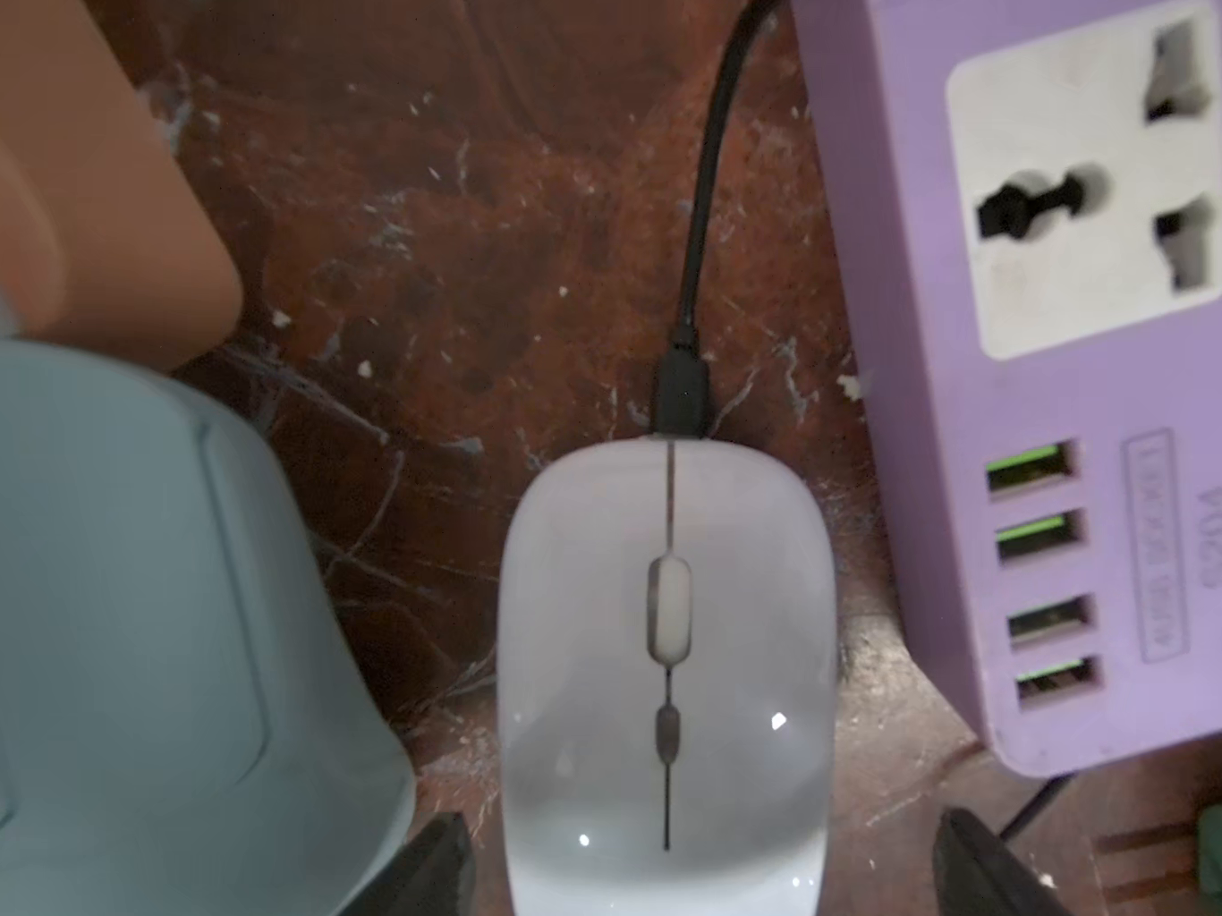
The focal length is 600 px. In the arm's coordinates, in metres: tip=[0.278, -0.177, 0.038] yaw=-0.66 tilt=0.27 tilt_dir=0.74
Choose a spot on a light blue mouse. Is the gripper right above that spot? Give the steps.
Light blue mouse: pixel (80, 665)
Spot straight below the gripper: (701, 823)
Offset right in the image ≈ -0.069 m
Offset up in the image ≈ 0.039 m
Image right, in the arm's axes = (cos(yaw), sin(yaw)) = (cos(-0.66), sin(-0.66)) = (0.790, -0.613)
Image up, in the arm's axes = (-sin(yaw), cos(yaw)) = (0.613, 0.790)
Move = offset right * image right + offset up * image up = -0.069 * (0.790, -0.613) + 0.039 * (0.613, 0.790) = (-0.031, 0.073) m
New position = tip + move = (0.278, -0.177) + (-0.031, 0.073) = (0.247, -0.104) m
Length of the move = sqrt((-0.031)^2 + 0.073^2) = 0.079 m
Lined up (within 0.02 m)? 0.079 >= 0.02, so no
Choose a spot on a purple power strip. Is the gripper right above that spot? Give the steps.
Purple power strip: pixel (1056, 386)
Spot straight below the gripper: (701, 823)
Offset right in the image ≈ 0.048 m
Offset up in the image ≈ 0.067 m
Image right, in the arm's axes = (cos(yaw), sin(yaw)) = (cos(-0.66), sin(-0.66)) = (0.790, -0.613)
Image up, in the arm's axes = (-sin(yaw), cos(yaw)) = (0.613, 0.790)
Move = offset right * image right + offset up * image up = 0.048 * (0.790, -0.613) + 0.067 * (0.613, 0.790) = (0.079, 0.024) m
New position = tip + move = (0.278, -0.177) + (0.079, 0.024) = (0.357, -0.153) m
Length of the move = sqrt(0.079^2 + 0.024^2) = 0.083 m
Lined up (within 0.02 m)? 0.083 >= 0.02, so no
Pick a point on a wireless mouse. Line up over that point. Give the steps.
Wireless mouse: pixel (666, 711)
Spot straight below the gripper: (701, 823)
Offset right in the image ≈ -0.006 m
Offset up in the image ≈ 0.019 m
Image right, in the arm's axes = (cos(yaw), sin(yaw)) = (cos(-0.66), sin(-0.66)) = (0.790, -0.613)
Image up, in the arm's axes = (-sin(yaw), cos(yaw)) = (0.613, 0.790)
Move = offset right * image right + offset up * image up = -0.006 * (0.790, -0.613) + 0.019 * (0.613, 0.790) = (0.007, 0.019) m
New position = tip + move = (0.278, -0.177) + (0.007, 0.019) = (0.285, -0.158) m
Length of the move = sqrt(0.007^2 + 0.019^2) = 0.02025 m
Lined up already (within 0.02 m)? 0.02025 >= 0.02, so no
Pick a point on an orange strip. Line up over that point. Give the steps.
Orange strip: pixel (33, 152)
Spot straight below the gripper: (701, 823)
Offset right in the image ≈ -0.083 m
Offset up in the image ≈ 0.094 m
Image right, in the arm's axes = (cos(yaw), sin(yaw)) = (cos(-0.66), sin(-0.66)) = (0.790, -0.613)
Image up, in the arm's axes = (-sin(yaw), cos(yaw)) = (0.613, 0.790)
Move = offset right * image right + offset up * image up = -0.083 * (0.790, -0.613) + 0.094 * (0.613, 0.790) = (-0.008, 0.125) m
New position = tip + move = (0.278, -0.177) + (-0.008, 0.125) = (0.270, -0.052) m
Length of the move = sqrt((-0.008)^2 + 0.125^2) = 0.125 m
Lined up already (within 0.02 m)? 0.125 >= 0.02, so no
